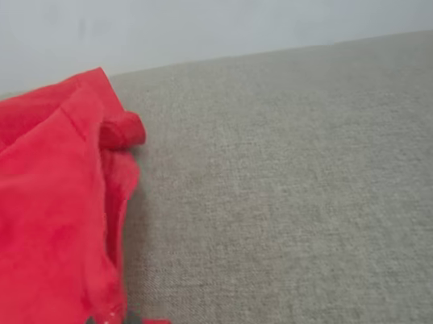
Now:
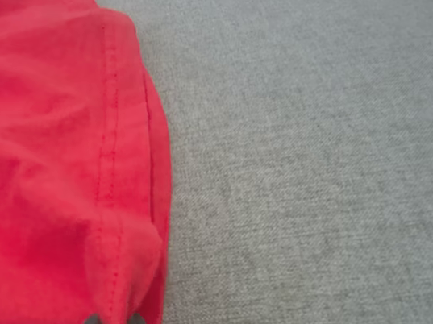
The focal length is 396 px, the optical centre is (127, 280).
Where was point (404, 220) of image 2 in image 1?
out of view
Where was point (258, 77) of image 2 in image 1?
[309, 282]
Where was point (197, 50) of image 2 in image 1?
[242, 223]
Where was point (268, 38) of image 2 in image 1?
[324, 218]
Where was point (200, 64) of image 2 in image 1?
[243, 246]
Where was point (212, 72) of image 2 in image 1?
[256, 262]
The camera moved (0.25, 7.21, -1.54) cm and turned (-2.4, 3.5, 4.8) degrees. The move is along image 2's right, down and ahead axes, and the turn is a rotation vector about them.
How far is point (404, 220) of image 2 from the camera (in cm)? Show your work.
Match in image 1: out of view, so can't triangulate
Estimated depth ≈ 11.3 cm
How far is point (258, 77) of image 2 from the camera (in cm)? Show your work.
Match in image 1: (309, 282)
Lens distortion: small
With the camera's turn undone = (309, 282) rotated by (2.4, -3.5, -4.8) degrees = (280, 252)
Shift in y = 252 - 77 = 175 px
Pixels from centre = 252 - 280 = -28 px
Depth = (focal length × move down - pixels from centre × move ahead) / shift = (396 × 7.21 - (-28) × (-1.54)) / 175 = (2855.16 - 43.12) / 175 = 2812.04 / 175 = 16.1 cm
